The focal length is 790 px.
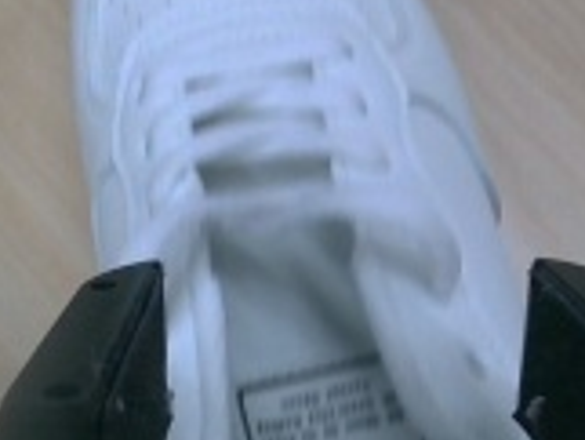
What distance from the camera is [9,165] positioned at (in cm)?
24.5

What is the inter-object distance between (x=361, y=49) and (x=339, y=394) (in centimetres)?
7.5

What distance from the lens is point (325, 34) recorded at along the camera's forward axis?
0.582ft

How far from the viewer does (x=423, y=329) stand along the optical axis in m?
0.143

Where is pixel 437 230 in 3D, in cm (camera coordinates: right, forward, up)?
(2.7, 14.9, -0.2)

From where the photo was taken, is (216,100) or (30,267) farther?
(30,267)

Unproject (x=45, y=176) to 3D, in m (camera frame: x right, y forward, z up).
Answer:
(-0.076, 0.243, 0.013)

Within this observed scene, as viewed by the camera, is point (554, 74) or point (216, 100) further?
point (554, 74)

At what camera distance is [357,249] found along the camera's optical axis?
0.150 meters

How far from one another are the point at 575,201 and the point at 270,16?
112mm

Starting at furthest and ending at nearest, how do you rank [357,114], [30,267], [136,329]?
[30,267]
[357,114]
[136,329]

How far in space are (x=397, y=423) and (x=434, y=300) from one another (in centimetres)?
2.9

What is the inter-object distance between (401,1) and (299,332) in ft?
0.288

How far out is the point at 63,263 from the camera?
0.236 m

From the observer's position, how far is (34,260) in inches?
9.32

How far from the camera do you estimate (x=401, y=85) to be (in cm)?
17.6

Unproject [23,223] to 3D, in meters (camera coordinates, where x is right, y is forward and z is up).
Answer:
(-0.082, 0.240, -0.001)

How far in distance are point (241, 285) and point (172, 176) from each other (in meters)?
0.026

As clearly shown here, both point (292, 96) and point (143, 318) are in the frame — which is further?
point (292, 96)

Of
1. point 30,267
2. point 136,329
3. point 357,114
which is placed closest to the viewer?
point 136,329

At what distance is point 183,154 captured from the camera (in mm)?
157

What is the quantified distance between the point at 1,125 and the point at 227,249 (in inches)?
4.96

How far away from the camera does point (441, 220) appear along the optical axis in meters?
0.152
